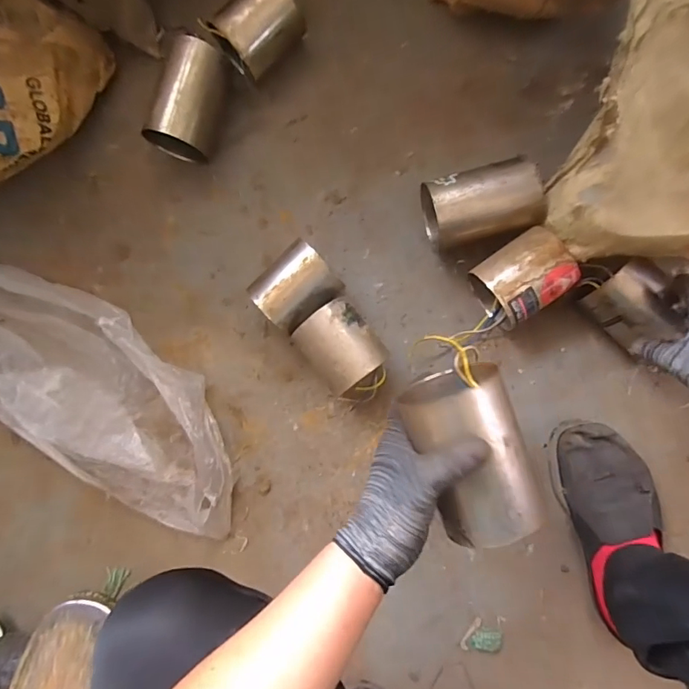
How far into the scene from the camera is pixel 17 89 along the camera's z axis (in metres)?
0.57

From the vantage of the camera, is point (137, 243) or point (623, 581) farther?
point (137, 243)

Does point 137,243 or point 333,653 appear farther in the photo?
point 137,243

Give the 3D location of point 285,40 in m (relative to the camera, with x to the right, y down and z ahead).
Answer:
(-0.079, -0.407, 0.607)

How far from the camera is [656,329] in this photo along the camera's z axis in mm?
539

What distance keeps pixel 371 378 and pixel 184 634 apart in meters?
0.35

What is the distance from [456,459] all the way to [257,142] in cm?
54.4

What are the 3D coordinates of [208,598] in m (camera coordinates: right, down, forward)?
(-0.120, 0.224, 0.400)

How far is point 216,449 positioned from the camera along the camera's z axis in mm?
631

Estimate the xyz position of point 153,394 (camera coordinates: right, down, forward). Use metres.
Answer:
(-0.283, 0.075, 0.674)

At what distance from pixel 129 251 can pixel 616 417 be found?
29.16 inches

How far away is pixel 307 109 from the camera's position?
66.3 centimetres

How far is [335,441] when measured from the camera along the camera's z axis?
2.136 feet

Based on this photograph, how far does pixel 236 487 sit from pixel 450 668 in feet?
1.27

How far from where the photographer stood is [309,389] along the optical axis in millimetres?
661

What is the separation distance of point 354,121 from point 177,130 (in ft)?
0.80

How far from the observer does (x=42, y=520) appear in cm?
70.0

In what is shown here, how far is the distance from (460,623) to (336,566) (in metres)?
0.39

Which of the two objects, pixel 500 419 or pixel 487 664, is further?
pixel 487 664

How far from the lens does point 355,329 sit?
0.57 metres

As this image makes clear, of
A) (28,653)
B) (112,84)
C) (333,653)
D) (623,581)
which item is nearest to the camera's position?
(333,653)

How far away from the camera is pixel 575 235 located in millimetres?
522

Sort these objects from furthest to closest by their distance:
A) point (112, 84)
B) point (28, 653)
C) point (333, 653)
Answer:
1. point (112, 84)
2. point (28, 653)
3. point (333, 653)
